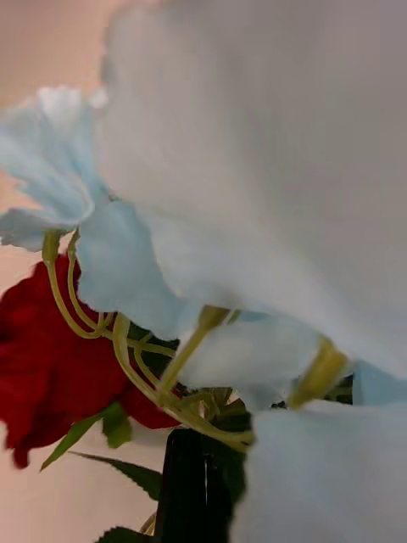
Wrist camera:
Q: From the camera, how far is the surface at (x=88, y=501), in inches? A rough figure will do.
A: 9 in
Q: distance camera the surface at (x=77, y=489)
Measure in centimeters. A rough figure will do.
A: 22 cm
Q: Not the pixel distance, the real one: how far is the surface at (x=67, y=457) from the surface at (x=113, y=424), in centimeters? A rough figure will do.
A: 4 cm
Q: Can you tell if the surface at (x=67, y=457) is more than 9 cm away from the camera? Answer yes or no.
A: yes
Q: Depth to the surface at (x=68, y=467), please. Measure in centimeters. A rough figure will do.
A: 21 cm
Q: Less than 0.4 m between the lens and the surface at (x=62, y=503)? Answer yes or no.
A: yes
